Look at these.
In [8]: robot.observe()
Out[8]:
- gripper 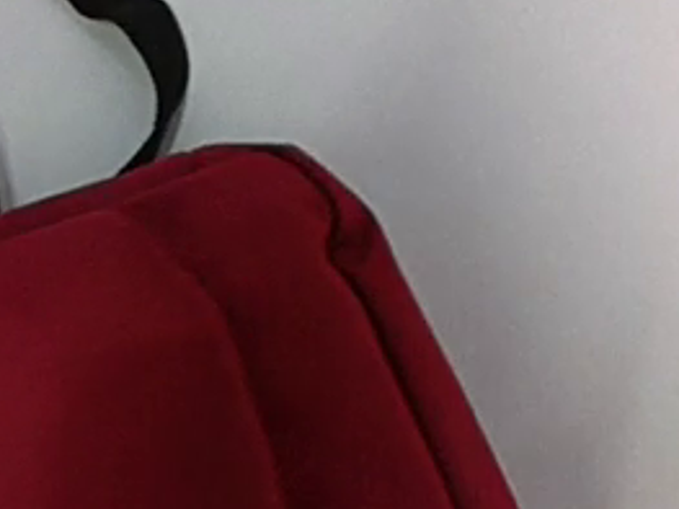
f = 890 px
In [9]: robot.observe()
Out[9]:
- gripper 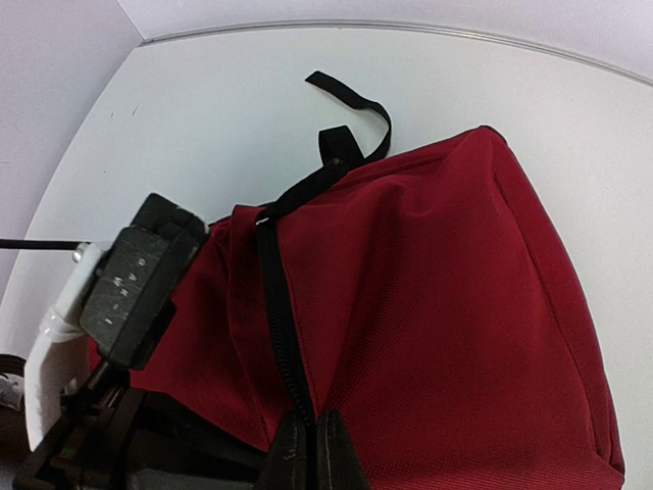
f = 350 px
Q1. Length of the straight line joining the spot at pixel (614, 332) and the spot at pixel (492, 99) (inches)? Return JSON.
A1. {"result_in": 12.0}

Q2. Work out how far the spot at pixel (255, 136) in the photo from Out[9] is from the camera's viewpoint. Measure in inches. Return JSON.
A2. {"result_in": 16.9}

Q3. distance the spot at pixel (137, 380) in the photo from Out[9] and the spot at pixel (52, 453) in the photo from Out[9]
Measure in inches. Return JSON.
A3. {"result_in": 5.6}

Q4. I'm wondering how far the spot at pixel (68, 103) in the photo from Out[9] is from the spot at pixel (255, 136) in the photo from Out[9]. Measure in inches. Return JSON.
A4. {"result_in": 17.8}

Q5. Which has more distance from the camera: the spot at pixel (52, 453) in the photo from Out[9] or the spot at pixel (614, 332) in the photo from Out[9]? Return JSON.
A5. {"result": "spot at pixel (614, 332) in the photo from Out[9]"}

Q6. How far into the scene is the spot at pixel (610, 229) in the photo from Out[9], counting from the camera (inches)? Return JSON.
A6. {"result_in": 11.4}

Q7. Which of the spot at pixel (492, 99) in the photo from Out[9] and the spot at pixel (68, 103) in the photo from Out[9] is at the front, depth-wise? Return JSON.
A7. {"result": "spot at pixel (492, 99) in the photo from Out[9]"}

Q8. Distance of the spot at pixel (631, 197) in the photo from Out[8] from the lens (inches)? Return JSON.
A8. {"result_in": 11.4}

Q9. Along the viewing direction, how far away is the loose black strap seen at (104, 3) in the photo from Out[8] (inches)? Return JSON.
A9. {"result_in": 12.5}

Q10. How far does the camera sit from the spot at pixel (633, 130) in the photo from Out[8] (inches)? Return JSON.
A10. {"result_in": 11.7}

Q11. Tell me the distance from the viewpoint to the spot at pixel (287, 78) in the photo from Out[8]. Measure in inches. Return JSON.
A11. {"result_in": 12.1}

